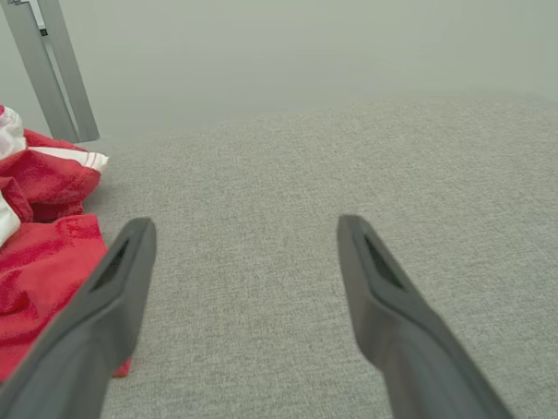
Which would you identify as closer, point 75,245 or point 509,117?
point 75,245

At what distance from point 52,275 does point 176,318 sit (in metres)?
0.07

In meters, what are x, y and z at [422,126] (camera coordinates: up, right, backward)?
(0.072, 0.123, -0.408)

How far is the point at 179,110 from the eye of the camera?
0.74 meters

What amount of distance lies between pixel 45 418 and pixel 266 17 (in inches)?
27.52

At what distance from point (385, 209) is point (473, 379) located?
0.24 meters

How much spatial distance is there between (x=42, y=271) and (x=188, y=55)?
54.6cm

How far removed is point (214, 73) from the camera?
0.71 meters

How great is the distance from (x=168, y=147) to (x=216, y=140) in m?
0.04

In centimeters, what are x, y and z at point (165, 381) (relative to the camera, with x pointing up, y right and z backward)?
(-7.9, -5.2, -20.6)

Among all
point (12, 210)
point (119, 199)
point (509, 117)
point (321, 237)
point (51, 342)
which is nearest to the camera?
point (51, 342)

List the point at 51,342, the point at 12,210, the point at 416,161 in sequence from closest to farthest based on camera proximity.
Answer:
the point at 51,342 < the point at 12,210 < the point at 416,161

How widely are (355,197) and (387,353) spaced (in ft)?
0.78

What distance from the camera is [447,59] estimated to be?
2.550 ft

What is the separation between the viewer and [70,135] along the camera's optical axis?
726 mm

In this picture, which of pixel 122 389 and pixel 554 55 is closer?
pixel 122 389

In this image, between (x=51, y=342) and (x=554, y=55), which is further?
(x=554, y=55)

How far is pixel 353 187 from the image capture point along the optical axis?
326mm

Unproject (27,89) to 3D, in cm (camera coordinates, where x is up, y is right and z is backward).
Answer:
(18.9, -39.5, -66.9)

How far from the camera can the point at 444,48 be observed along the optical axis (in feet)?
2.51

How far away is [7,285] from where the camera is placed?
0.21 metres

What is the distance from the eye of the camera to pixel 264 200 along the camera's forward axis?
0.32 metres

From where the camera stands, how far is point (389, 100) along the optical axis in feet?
1.56
